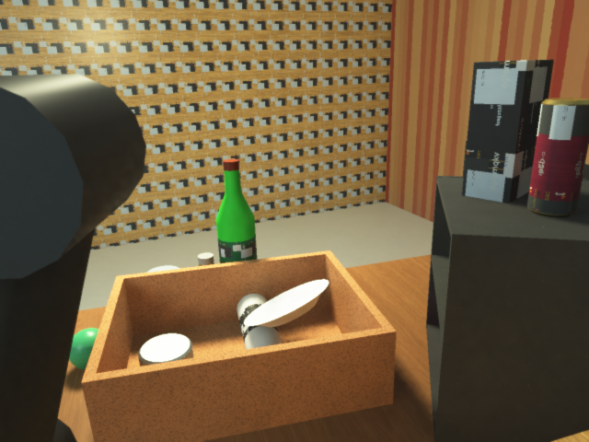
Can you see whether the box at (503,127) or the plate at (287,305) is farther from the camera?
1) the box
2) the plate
2
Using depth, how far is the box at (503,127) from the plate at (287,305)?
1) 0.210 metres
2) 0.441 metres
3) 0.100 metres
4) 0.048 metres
2
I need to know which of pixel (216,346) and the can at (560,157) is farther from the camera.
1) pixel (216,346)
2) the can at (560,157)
1
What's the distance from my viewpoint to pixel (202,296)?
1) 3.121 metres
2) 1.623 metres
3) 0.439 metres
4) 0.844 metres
4
